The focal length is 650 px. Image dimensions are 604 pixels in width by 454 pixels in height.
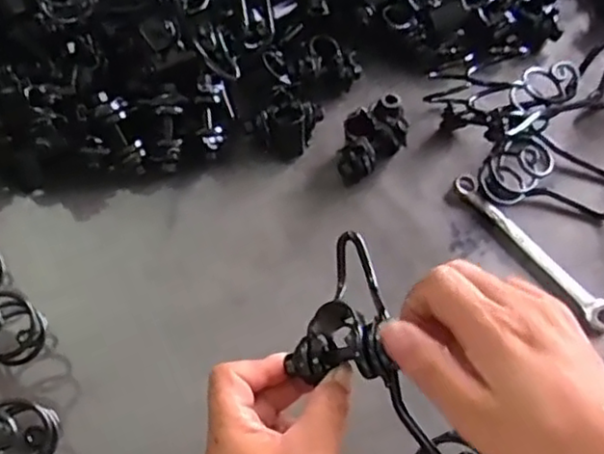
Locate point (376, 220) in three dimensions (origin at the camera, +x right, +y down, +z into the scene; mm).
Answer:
(58, -2, 534)

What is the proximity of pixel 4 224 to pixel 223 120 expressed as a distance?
20.0 cm

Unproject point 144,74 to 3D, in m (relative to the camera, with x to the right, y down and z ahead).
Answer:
(-0.136, -0.125, 0.559)

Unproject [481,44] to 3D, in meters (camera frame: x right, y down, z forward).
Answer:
(0.161, -0.161, 0.633)

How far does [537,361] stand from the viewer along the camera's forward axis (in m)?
0.308

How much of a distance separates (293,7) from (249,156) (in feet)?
0.498

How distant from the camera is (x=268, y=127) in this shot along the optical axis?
56.3 centimetres

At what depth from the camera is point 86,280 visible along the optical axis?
19.42 inches

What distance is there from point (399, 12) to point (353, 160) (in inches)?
7.08

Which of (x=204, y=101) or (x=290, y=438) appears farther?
(x=204, y=101)

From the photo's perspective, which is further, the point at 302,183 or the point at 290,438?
the point at 302,183

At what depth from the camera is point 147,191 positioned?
0.542 meters

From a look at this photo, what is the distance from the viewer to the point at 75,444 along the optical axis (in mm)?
418

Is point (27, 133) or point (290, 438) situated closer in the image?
point (290, 438)

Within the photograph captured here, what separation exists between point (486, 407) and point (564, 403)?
0.034 metres

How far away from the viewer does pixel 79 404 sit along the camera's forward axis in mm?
435

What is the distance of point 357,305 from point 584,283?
0.686 ft

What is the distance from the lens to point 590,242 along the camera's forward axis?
0.542 metres

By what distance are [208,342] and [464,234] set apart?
0.229m

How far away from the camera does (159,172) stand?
55.2 centimetres

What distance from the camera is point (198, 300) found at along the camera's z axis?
1.593 ft
